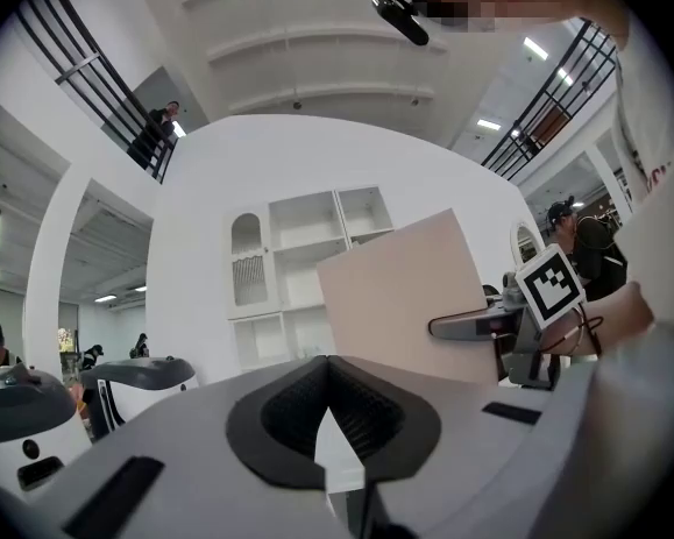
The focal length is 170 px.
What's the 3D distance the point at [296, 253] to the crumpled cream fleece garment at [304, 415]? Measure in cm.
not visible
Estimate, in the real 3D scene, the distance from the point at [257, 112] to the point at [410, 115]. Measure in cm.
358.1 cm
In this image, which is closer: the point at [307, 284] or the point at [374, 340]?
the point at [374, 340]
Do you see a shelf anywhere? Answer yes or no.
yes
